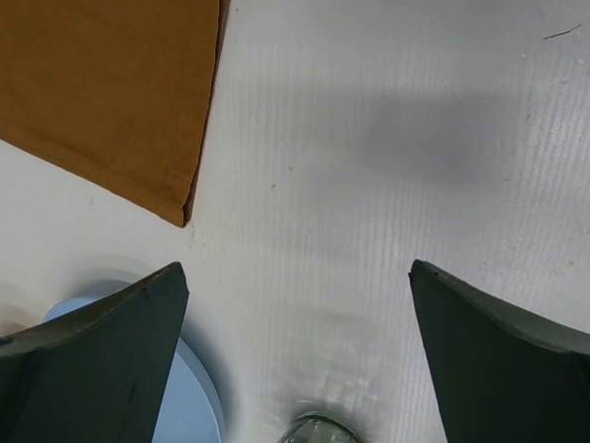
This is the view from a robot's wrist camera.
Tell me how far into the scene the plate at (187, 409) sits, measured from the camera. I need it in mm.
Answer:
325 millimeters
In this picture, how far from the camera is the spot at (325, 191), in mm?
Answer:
227 millimeters
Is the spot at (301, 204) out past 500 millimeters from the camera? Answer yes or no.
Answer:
no
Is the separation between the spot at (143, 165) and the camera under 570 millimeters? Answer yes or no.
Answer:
yes
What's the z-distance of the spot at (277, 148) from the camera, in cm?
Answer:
23 centimeters
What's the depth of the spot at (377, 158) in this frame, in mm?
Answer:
210 millimeters
